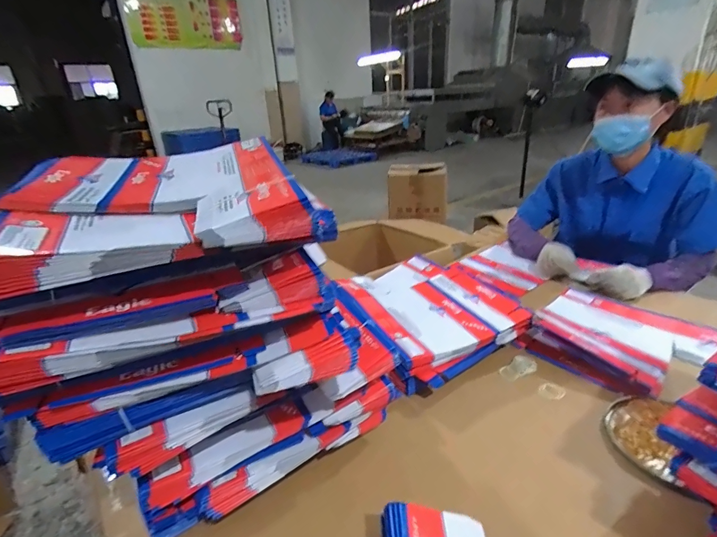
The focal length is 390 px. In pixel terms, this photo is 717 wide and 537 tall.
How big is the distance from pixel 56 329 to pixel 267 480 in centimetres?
30.4

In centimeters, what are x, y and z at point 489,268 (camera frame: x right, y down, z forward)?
(37.6, -0.1, 111.4)

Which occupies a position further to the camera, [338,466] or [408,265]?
[408,265]

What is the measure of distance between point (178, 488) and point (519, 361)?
62.1cm

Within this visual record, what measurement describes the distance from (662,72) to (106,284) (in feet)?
3.831

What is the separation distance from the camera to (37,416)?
0.355 m

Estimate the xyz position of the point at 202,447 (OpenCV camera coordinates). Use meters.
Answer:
(-0.191, 0.220, 0.478)

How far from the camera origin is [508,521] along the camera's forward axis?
0.493 m

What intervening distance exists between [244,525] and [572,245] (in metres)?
1.134

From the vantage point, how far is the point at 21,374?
31.4cm

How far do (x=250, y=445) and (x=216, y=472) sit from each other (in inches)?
1.82

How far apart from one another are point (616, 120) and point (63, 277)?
1.144m

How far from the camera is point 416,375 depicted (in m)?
0.670

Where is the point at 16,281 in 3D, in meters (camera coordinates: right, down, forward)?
(-0.266, 0.010, 0.304)

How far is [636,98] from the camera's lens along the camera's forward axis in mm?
918

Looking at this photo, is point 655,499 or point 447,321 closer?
point 655,499

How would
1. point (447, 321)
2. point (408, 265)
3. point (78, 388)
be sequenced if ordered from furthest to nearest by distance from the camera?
point (408, 265)
point (447, 321)
point (78, 388)

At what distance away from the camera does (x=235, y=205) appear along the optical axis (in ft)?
1.257

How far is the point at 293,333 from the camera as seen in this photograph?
1.474 feet

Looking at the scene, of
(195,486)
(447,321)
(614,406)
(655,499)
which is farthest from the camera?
(447,321)

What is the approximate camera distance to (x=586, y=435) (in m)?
0.604

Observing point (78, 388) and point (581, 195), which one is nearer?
point (78, 388)

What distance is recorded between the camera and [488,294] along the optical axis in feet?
2.736
